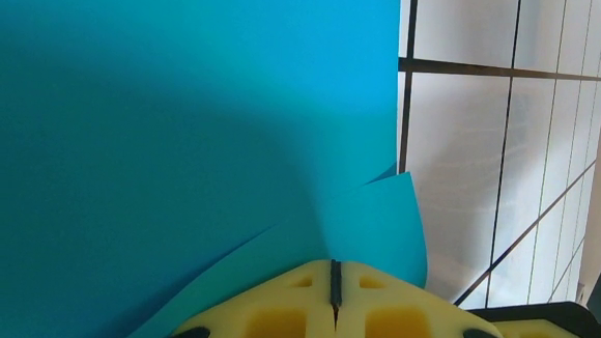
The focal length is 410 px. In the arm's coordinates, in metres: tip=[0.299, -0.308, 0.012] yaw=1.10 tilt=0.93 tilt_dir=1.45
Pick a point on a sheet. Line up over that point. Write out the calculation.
Sheet: pixel (187, 89)
Spot straight below the gripper: (316, 274)
Offset right in the image ≈ -0.031 m
Offset up in the image ≈ 0.045 m
Image right, in the arm's axes = (cos(yaw), sin(yaw)) = (cos(1.10), sin(1.10)) = (0.454, 0.891)
Image up, in the arm's axes = (-sin(yaw), cos(yaw)) = (-0.891, 0.454)
Move = offset right × image right + offset up × image up = -0.031 × (0.454, 0.891) + 0.045 × (-0.891, 0.454) = (-0.054, -0.007) m
Goal = tip + move = (0.299, -0.308) + (-0.054, -0.007) = (0.245, -0.315) m
Distance to move = √((-0.054)² + (-0.007)²) = 0.054 m
Lined up before the move (within 0.02 m)? 0.054 ≥ 0.02, so no
